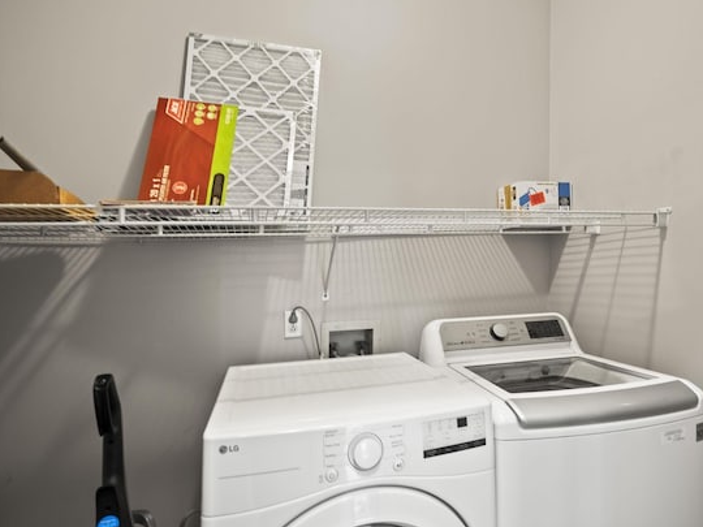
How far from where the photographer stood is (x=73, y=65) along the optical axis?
4.10 feet

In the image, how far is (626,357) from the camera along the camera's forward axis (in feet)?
4.49

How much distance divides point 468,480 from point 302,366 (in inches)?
24.8

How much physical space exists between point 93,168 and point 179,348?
0.66 metres

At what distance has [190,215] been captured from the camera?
40.9 inches

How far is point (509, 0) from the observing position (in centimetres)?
167

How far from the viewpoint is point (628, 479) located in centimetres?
93

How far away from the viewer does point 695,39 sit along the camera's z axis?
44.7 inches

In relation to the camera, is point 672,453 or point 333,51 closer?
point 672,453

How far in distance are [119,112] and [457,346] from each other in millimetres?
1434

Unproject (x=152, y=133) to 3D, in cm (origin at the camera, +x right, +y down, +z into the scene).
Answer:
(-63, -41, 121)

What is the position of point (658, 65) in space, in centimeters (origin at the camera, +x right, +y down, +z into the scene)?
(104, -67, 125)

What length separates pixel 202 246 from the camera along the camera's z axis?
1357mm

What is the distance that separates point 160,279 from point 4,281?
440 mm

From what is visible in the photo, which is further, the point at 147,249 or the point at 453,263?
the point at 453,263

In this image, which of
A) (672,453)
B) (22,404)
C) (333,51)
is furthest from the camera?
(333,51)

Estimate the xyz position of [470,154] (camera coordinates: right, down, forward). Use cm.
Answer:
(52, -48, 163)

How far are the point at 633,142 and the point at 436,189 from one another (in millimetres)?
714

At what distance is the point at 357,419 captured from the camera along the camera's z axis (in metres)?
0.83

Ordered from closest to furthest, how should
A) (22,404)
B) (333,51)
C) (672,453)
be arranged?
(672,453) < (22,404) < (333,51)

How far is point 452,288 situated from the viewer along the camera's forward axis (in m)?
1.59

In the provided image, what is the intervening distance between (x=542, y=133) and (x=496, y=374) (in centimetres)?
115

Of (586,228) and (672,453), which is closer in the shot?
(672,453)
